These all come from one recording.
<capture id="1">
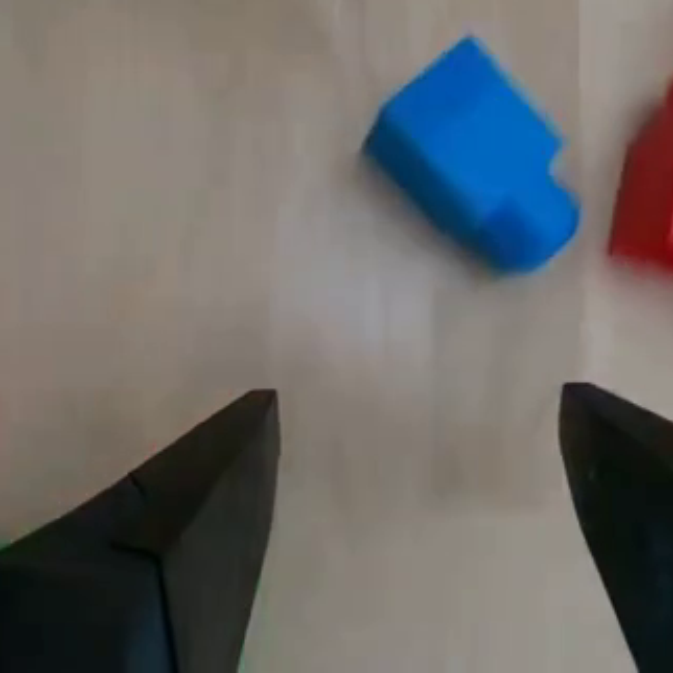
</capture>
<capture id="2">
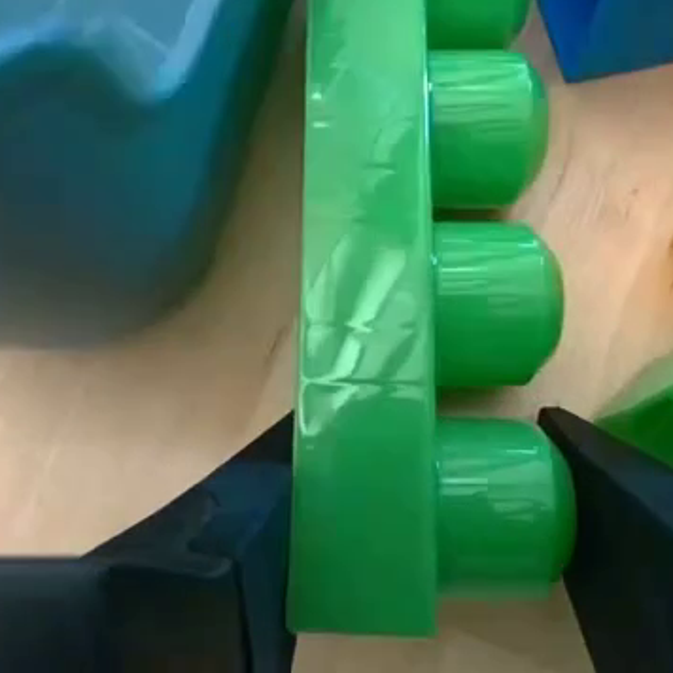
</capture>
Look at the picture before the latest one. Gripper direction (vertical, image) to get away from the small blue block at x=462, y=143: down.
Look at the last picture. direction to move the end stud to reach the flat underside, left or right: left
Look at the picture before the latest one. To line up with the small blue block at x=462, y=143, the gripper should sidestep right.
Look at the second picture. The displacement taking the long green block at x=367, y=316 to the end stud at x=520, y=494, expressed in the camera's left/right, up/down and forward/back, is 20 mm right, 23 mm down and 2 mm back.
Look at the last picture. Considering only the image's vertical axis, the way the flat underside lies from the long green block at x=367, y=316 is down.
